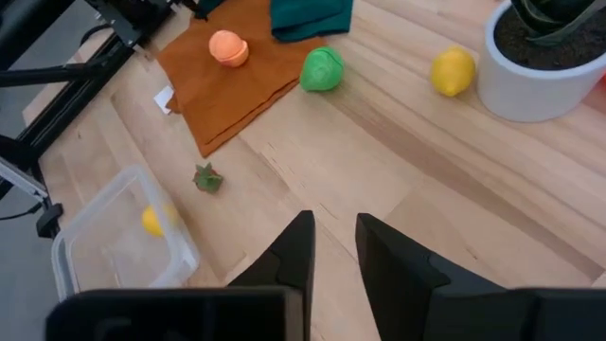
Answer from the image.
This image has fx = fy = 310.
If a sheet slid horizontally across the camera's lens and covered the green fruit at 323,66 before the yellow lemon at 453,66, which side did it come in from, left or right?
left
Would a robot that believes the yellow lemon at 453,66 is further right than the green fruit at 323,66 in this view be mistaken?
no
